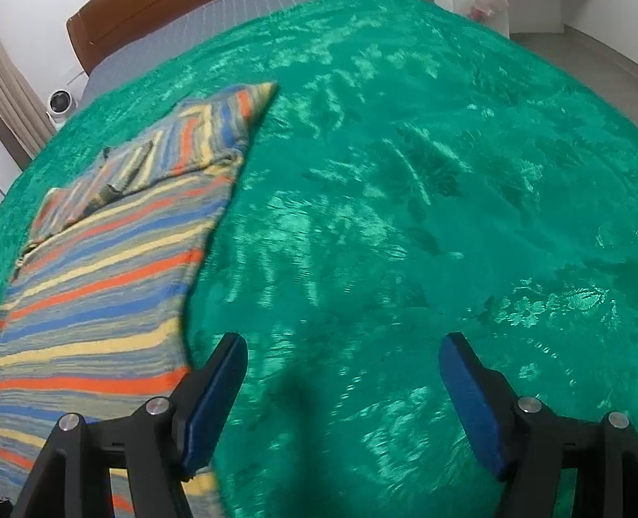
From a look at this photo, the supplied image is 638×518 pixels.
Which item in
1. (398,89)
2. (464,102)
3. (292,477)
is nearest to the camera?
(292,477)

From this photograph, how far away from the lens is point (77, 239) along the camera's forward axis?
28.7 centimetres

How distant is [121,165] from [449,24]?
526mm

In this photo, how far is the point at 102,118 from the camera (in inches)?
27.51

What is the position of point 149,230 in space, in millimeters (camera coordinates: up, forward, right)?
(22, 245, -139)

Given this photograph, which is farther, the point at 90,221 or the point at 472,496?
the point at 90,221

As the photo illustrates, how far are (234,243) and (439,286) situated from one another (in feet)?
0.416

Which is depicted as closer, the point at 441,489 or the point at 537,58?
the point at 441,489

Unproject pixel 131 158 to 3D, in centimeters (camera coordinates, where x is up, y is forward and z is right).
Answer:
(12.5, 36.0, -24.0)

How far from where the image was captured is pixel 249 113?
1.025 feet

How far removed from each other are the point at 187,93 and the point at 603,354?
60.1cm

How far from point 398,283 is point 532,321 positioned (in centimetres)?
6.7

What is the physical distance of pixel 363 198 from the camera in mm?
200

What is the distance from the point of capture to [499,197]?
158 mm

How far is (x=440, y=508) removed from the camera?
0.094m

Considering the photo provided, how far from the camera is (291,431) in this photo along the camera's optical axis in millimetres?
132

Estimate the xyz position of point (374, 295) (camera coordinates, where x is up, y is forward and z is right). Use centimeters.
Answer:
(-1.8, 15.8, 2.7)

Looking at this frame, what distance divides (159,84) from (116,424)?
819 millimetres

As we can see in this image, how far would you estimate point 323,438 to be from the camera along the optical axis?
0.126m

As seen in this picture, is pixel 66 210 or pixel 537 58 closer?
pixel 537 58

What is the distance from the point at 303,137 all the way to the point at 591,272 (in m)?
0.236

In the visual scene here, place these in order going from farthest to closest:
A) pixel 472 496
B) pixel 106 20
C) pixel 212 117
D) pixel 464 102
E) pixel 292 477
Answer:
pixel 106 20 > pixel 212 117 > pixel 464 102 > pixel 292 477 > pixel 472 496

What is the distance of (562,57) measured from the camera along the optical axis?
1.227m
